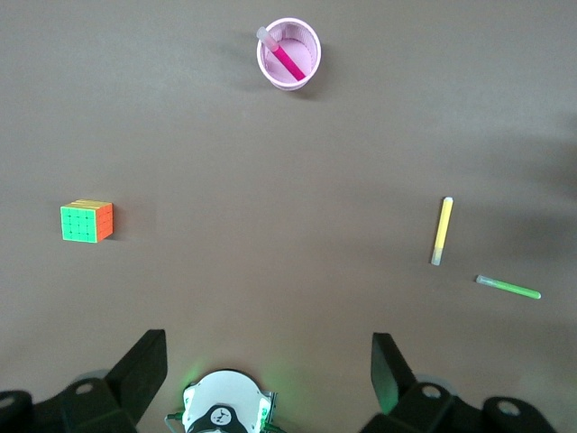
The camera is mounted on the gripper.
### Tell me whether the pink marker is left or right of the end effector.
left

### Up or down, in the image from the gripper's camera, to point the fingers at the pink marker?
up

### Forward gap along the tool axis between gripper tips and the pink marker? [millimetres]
329

